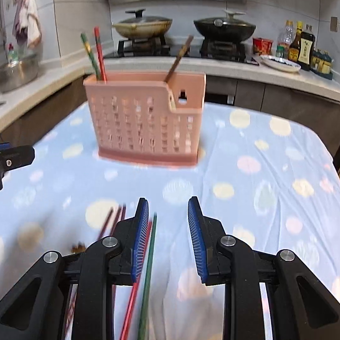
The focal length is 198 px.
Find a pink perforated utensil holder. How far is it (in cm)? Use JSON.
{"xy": [149, 120], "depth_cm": 29.1}
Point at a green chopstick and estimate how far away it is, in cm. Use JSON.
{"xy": [147, 276], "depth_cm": 19.4}
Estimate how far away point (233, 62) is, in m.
0.739
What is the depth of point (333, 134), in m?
0.714
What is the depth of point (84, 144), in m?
0.390
